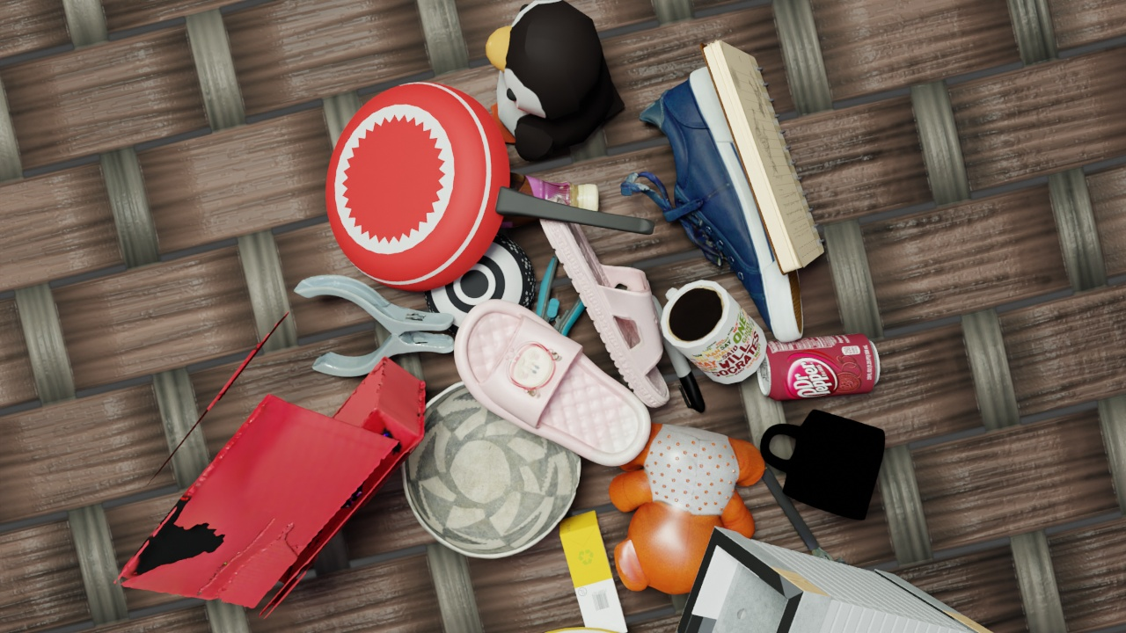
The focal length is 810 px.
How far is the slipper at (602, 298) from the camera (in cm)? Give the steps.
Edge pixels: (565, 222), (663, 405)
Real span across the view ≈ 21.1 cm
Apparent span = √((663 − 565)² + (405 − 222)²) = 208 px
Distance = focal length × real span ÷ apparent span = 810 × 21.1 ÷ 208 = 82.2 cm
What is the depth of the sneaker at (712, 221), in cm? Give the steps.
Edge pixels: (668, 89), (779, 341)
Real span across the view ≈ 28.6 cm
Apparent span = √((779 − 668)² + (341 − 89)²) = 275 px
Distance = focal length × real span ÷ apparent span = 810 × 28.6 ÷ 275 = 84.2 cm
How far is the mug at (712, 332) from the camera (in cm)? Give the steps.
Edge pixels: (667, 292), (758, 369)
Real span across the view ≈ 12.3 cm
Apparent span = √((758 − 667)² + (369 − 292)²) = 119 px
Distance = focal length × real span ÷ apparent span = 810 × 12.3 ÷ 119 = 83.7 cm
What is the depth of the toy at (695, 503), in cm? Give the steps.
Edge pixels: (682, 426), (682, 594)
Real span across the view ≈ 17.6 cm
Apparent span = 594 − 426 = 168 px
Distance = focal length × real span ÷ apparent span = 810 × 17.6 ÷ 168 = 84.9 cm
